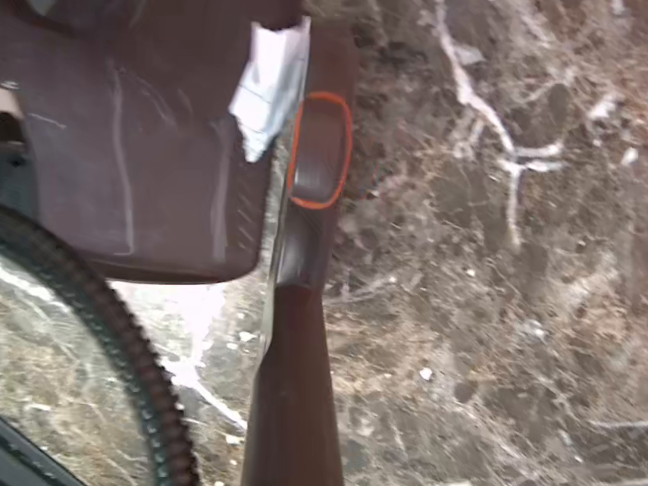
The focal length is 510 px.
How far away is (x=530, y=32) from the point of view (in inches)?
9.97

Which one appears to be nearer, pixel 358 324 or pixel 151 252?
pixel 151 252

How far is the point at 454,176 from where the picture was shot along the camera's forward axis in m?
0.276

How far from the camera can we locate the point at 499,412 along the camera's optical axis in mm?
336

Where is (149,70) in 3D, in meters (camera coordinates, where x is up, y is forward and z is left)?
(0.072, 0.231, 0.080)

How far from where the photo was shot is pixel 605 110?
0.886 feet

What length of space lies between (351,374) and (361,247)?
81 millimetres

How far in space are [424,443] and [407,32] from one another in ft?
0.784

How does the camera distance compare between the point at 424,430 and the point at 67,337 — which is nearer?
the point at 67,337

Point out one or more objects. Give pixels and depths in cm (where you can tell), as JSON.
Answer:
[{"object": "dustpan", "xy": [138, 128], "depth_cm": 24.0}, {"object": "brush", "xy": [292, 365]}]

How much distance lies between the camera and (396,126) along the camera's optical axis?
0.264m

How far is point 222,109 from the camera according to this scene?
0.793 feet

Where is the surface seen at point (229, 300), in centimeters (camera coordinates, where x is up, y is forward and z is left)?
(-3.2, 29.2, 5.6)

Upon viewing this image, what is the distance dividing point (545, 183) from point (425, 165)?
0.215ft

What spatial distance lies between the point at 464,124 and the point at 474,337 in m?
0.121

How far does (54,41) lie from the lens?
22.0 cm

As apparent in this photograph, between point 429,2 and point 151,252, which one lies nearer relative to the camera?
point 429,2

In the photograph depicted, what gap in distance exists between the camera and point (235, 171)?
25.5 cm
